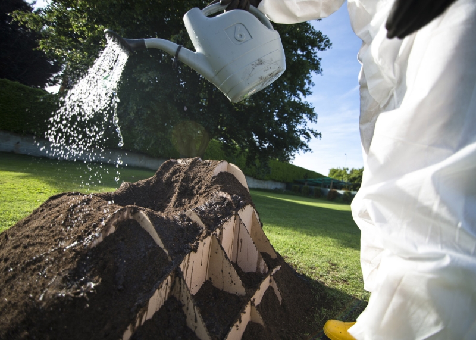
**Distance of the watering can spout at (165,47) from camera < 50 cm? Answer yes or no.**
no

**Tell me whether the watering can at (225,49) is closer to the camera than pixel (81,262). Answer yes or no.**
no

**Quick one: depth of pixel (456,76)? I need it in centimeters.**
Depth: 71.3 cm.

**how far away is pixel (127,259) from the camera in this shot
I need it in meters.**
That's 0.794 m.

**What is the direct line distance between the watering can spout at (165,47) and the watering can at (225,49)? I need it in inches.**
It's about 7.8 in.

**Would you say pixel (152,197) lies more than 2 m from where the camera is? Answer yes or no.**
no

